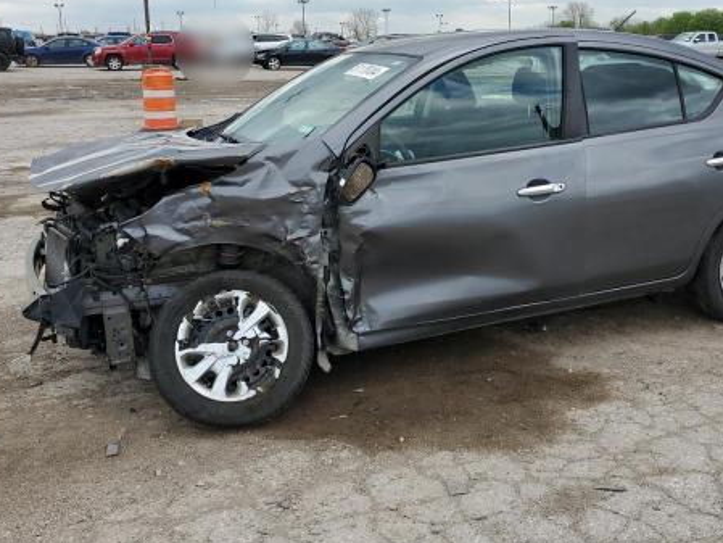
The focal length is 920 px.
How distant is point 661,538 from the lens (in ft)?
10.5

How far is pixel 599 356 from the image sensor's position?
191 inches

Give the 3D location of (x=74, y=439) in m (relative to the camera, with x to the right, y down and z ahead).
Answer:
(-1.25, 0.73, 4.14)

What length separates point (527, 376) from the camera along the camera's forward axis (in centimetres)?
462

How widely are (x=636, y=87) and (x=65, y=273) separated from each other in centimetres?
306

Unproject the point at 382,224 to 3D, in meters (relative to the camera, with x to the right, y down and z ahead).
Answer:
(0.10, -0.21, 4.13)

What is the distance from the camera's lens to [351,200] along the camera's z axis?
13.5ft

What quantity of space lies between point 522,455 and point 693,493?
27.6 inches

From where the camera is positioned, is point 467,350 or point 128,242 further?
point 467,350

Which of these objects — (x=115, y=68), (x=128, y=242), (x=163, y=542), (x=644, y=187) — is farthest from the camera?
(x=115, y=68)

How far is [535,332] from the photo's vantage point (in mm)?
5214

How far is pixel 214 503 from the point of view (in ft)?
11.7

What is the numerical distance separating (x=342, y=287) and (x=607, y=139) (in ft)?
5.35

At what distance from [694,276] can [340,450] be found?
2.40 meters

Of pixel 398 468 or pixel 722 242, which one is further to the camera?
pixel 722 242

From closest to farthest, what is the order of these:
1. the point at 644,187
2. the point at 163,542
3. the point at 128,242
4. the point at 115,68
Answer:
the point at 163,542, the point at 128,242, the point at 644,187, the point at 115,68

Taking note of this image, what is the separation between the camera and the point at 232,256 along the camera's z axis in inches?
160

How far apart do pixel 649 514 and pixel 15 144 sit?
41.4 feet

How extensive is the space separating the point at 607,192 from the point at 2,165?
369 inches

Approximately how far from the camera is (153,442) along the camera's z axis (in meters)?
4.08

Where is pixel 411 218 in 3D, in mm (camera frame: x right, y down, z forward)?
(229, -244, 4178)

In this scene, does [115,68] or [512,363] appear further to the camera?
[115,68]

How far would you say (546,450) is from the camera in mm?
3870
